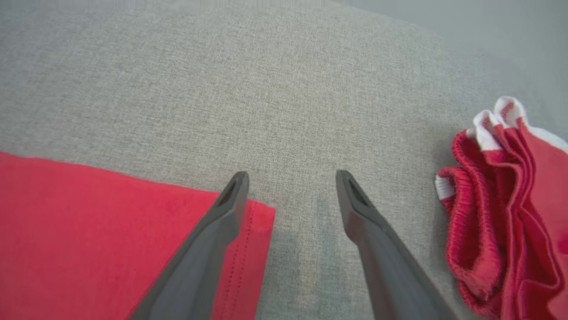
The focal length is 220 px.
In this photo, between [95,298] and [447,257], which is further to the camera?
[447,257]

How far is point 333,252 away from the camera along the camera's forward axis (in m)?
0.14

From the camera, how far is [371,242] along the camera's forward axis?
7.0 centimetres

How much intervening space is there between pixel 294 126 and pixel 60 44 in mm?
186

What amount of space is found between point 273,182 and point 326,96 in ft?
0.28

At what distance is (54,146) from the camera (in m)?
0.13

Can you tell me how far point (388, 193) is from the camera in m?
0.16

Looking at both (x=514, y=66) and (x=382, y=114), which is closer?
(x=382, y=114)

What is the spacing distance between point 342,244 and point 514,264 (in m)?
0.09

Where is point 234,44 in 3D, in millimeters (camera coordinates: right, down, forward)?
(-40, -94, 179)

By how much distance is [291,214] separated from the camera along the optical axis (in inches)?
5.54

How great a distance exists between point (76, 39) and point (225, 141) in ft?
0.47

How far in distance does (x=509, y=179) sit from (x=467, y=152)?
29mm

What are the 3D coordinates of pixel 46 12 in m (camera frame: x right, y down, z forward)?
(-0.194, -0.120, 0.164)

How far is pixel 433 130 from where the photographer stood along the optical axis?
0.606 ft

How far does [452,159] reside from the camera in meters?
0.18

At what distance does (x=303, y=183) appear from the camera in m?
0.15

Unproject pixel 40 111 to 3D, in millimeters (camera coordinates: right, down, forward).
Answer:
(-159, -31, 135)

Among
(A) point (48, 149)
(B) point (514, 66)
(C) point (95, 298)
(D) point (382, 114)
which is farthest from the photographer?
(B) point (514, 66)

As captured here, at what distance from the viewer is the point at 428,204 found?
16.0 cm

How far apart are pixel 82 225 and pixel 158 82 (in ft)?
0.33

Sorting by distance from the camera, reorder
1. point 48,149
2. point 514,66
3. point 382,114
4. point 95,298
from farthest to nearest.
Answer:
point 514,66 → point 382,114 → point 48,149 → point 95,298
